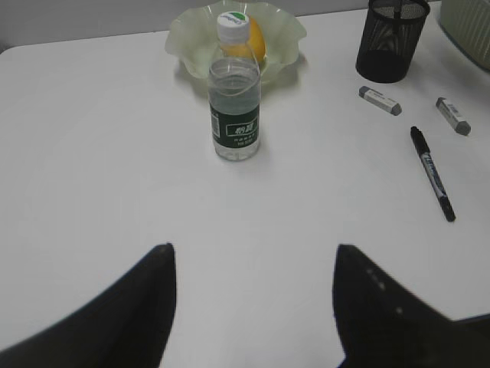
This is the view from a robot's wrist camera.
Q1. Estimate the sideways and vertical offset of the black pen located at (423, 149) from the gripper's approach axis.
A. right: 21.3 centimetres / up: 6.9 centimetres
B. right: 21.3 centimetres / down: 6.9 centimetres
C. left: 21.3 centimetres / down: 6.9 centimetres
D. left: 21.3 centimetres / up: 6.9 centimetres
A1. B

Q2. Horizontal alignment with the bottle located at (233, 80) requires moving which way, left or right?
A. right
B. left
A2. B

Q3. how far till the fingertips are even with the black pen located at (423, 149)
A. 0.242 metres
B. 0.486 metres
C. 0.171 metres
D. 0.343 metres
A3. D

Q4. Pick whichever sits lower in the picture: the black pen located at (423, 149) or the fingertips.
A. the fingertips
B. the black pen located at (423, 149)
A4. A

